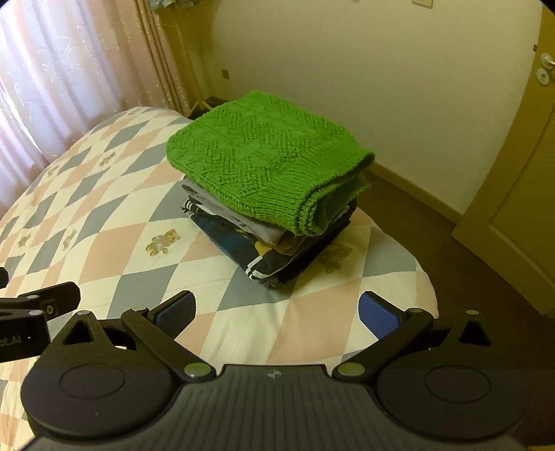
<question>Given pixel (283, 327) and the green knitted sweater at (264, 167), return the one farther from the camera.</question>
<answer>Pixel (283, 327).</answer>
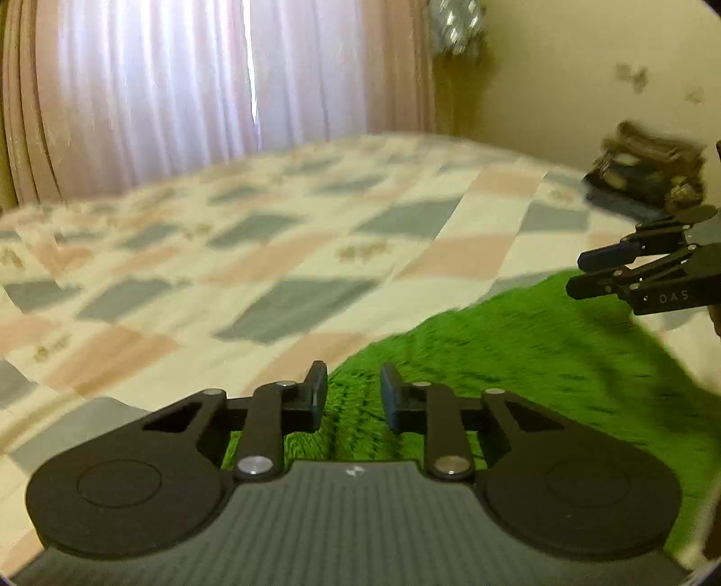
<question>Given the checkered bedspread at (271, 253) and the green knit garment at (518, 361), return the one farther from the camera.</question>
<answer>The checkered bedspread.</answer>
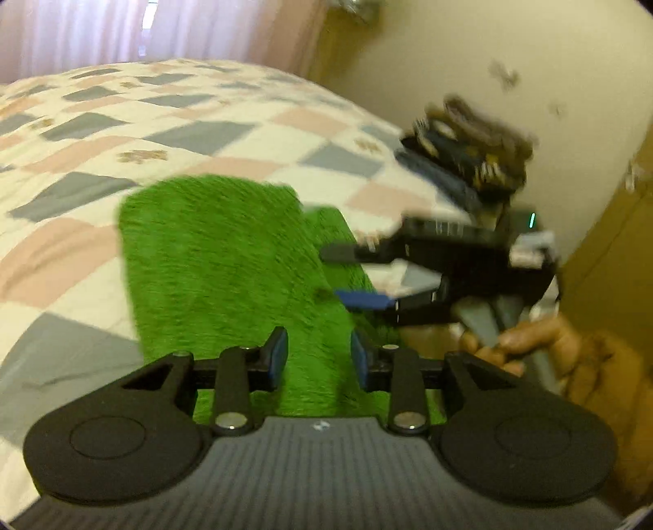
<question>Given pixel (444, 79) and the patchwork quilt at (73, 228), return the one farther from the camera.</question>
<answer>Pixel (444, 79).</answer>
